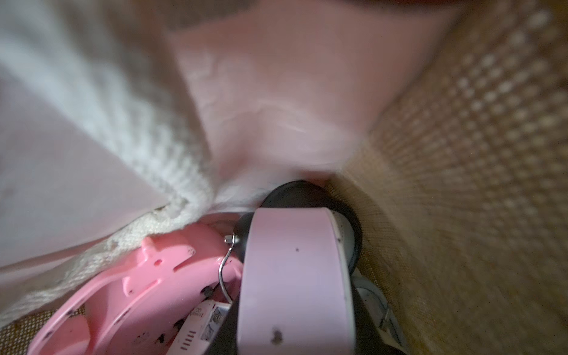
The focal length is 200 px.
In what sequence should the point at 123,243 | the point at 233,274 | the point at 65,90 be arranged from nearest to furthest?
1. the point at 65,90
2. the point at 123,243
3. the point at 233,274

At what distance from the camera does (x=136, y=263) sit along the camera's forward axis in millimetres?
96

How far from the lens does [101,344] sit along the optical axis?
0.352ft

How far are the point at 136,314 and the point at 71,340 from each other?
0.089ft

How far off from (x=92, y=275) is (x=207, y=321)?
0.058 meters

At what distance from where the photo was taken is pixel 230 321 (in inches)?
2.57

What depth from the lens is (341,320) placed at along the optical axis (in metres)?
0.061

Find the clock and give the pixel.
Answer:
(295, 271)

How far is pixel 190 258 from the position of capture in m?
0.127

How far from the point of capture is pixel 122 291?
0.100m

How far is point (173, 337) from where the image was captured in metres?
0.150

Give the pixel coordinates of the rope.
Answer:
(146, 145)

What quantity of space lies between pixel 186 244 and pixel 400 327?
0.500 ft

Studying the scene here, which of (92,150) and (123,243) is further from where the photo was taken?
(123,243)

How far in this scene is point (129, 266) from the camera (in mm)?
94

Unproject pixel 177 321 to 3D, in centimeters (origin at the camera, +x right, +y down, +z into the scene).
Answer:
(-7.6, 9.5, 14.5)

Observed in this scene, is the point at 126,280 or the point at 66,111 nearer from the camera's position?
the point at 66,111

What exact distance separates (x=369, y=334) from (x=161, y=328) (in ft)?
0.445

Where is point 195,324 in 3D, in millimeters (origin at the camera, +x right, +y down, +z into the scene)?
(-30, 46, 69)
